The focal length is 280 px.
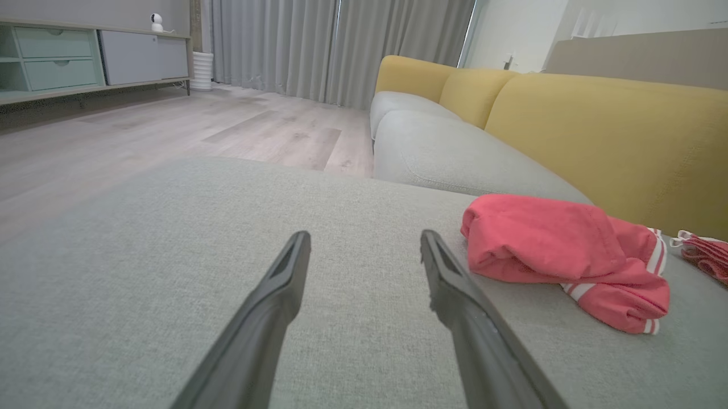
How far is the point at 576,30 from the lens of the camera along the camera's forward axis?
158.3 cm

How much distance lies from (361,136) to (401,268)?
7.113ft

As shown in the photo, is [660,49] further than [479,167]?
Yes

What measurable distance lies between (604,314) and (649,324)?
0.160 feet

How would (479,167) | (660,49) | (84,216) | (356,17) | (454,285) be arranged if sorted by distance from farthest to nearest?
(356,17) → (660,49) → (479,167) → (84,216) → (454,285)

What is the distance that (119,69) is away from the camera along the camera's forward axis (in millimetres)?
1737

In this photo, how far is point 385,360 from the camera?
19.3 cm

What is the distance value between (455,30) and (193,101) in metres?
2.98

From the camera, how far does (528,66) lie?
1.86 meters

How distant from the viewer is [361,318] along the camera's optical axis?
0.713 feet

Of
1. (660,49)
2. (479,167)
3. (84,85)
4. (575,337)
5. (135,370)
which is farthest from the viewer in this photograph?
(84,85)

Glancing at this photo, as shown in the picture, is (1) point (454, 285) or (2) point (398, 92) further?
(2) point (398, 92)

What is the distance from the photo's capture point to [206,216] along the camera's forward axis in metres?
0.30

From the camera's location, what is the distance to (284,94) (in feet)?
11.76

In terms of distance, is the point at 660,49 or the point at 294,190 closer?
the point at 294,190

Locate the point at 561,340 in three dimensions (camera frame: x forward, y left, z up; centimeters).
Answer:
(22.9, -16.7, -10.6)

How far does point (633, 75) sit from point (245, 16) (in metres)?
3.73

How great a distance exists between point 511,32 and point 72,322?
286.8 cm

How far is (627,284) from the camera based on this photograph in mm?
262

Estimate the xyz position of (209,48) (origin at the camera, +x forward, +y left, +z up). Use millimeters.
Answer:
(3135, 1800, 1960)

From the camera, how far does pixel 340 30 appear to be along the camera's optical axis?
3.26 meters

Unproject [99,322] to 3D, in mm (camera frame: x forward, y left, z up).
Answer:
(181, 182, -73)

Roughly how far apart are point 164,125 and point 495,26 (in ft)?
9.27
